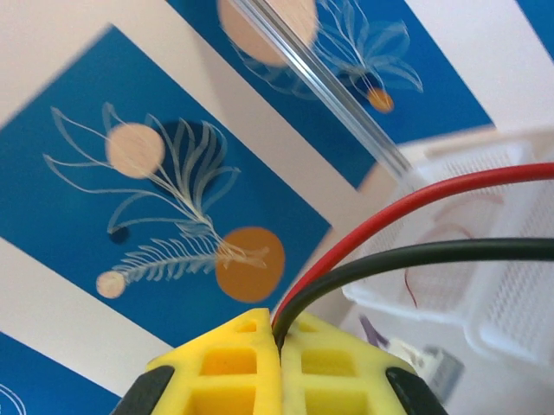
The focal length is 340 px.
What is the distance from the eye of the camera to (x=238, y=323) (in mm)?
82

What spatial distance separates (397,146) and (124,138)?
61.5 centimetres

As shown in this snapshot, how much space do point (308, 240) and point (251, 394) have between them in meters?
0.732

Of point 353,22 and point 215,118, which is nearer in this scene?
point 353,22

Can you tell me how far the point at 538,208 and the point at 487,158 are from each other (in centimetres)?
16.8

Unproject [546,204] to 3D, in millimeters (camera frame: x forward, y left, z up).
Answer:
(481, -388, 4)

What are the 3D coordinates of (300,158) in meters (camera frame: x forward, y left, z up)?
(0.776, -0.058, 0.111)

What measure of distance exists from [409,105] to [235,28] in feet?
1.301

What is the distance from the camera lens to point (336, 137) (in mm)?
810

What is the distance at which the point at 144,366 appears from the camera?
0.653 metres

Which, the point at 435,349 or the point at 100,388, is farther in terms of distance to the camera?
the point at 100,388

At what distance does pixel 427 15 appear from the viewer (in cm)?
51.7

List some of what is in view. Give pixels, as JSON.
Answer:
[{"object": "red cable", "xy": [415, 203]}, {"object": "black cable", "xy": [433, 253]}]

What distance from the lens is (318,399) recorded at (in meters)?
0.059

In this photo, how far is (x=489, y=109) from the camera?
0.582 m

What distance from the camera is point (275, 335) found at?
7.7cm

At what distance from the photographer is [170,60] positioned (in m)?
0.668

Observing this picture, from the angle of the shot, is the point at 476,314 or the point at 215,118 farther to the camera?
the point at 215,118
